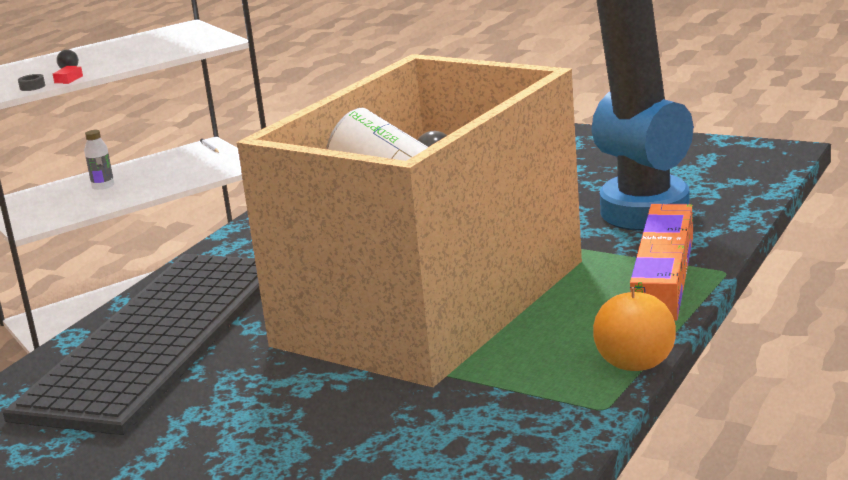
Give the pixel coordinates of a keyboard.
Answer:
(141, 347)

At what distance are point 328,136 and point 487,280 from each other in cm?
22.4

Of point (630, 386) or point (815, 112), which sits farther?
point (815, 112)

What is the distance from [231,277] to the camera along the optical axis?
4.925ft

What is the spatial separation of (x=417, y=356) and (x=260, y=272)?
18.9 centimetres

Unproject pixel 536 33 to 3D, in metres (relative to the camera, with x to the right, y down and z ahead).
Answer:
(0.390, -0.715, 4.697)

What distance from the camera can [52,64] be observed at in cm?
274.2

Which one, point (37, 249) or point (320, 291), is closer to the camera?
point (320, 291)

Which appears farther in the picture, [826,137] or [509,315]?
[826,137]

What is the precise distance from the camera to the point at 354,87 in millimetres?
1415

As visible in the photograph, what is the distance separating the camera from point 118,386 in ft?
4.247

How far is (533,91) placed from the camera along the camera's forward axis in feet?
4.414

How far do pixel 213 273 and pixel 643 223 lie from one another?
1.606ft

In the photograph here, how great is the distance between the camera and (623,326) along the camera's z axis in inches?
48.20

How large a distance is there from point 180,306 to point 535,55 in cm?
314.4

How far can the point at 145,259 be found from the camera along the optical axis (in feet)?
10.500

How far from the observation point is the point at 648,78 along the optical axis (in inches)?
58.85

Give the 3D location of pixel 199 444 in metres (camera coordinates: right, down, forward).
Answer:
(-0.201, 0.183, 1.216)
